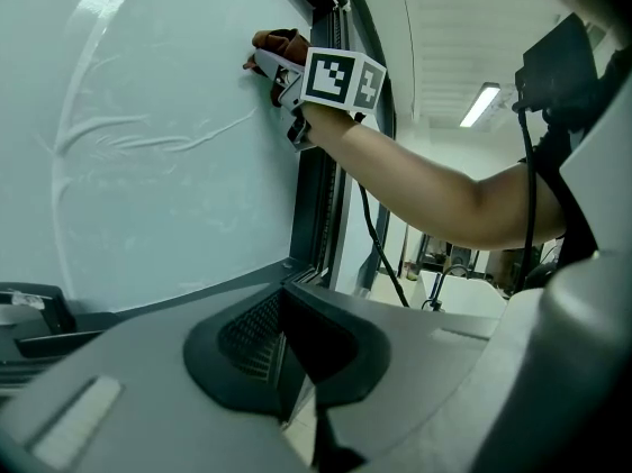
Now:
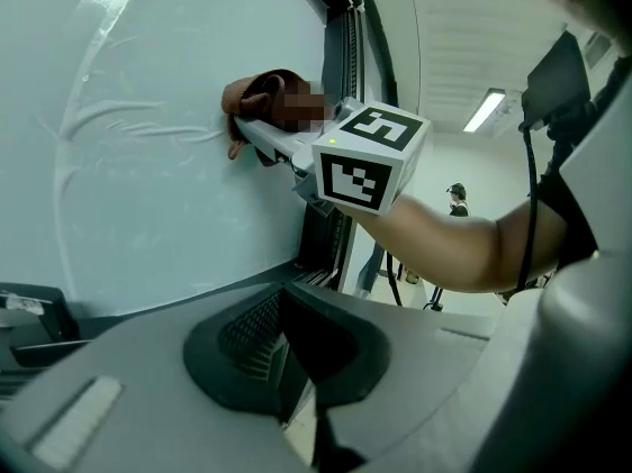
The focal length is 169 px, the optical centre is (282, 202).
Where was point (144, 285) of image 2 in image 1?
[136, 285]
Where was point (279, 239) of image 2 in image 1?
[268, 240]
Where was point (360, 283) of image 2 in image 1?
[360, 281]
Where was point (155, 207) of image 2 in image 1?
[144, 212]
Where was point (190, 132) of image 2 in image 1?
[174, 141]
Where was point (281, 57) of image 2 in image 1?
hidden
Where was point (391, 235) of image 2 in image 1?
moved
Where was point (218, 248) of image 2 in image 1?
[206, 250]
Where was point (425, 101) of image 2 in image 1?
[420, 98]
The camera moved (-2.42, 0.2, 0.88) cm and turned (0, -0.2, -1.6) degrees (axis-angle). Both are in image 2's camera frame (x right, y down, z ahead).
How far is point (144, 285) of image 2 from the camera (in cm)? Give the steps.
In image 1: (136, 285)
Lens distortion: too large to triangulate
Depth by eye: about 14.3 cm
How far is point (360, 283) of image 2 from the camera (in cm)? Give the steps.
In image 1: (360, 281)
Lens distortion: too large to triangulate
Depth by eye: about 167.5 cm
